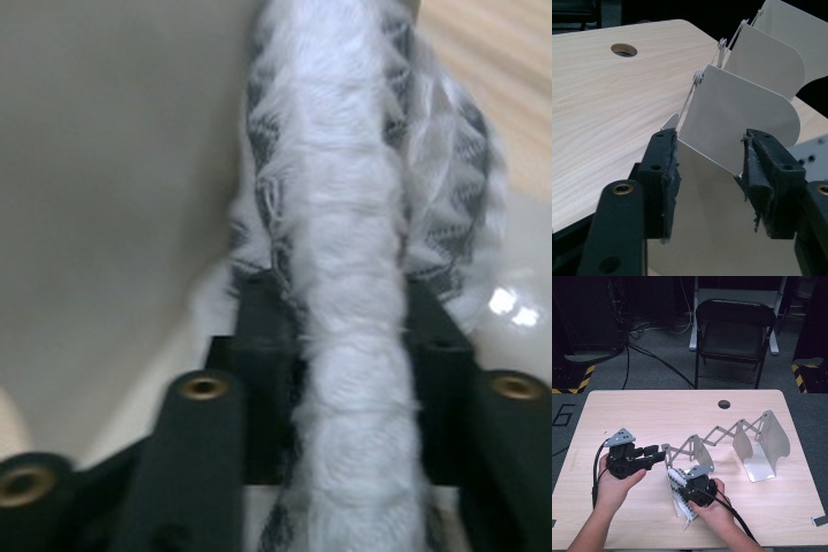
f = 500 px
1. I'd like the distance from the camera to the pale plate at pixel x=539, y=275.
12.8cm
2. Say which is more distant from the camera: the spot at x=518, y=219 or the cloth at pixel x=350, y=173.
the spot at x=518, y=219
3. How long would a straight line from the pale plate at pixel x=539, y=275 to the cloth at pixel x=350, y=173 be?
7.7cm
4. How far away does the spot at x=401, y=47 sit from the point where this was shot?
8.6cm
5. How far is the spot at x=334, y=281 from where the picture was taken?
7.4cm
6. Report the point-to-point distance between the spot at x=481, y=56 and the spot at x=343, y=413.
14.5cm
7. What distance separates the spot at x=304, y=245 from the camera?
7.6cm
8. Farther one, the spot at x=481, y=56 or the spot at x=413, y=394?
the spot at x=481, y=56
